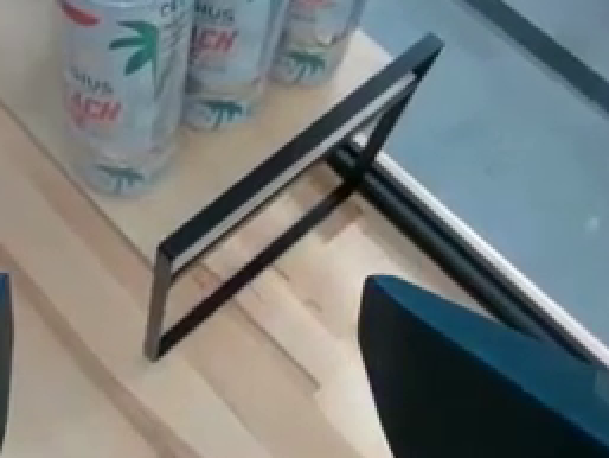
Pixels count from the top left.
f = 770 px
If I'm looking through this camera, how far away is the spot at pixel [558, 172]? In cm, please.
173.9 cm.
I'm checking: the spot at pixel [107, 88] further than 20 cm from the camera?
Yes.
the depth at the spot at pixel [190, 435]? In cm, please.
49.9 cm.
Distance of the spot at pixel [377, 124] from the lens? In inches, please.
20.8 in.
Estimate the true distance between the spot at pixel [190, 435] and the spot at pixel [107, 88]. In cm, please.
26.8 cm.
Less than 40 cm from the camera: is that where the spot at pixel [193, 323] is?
No.
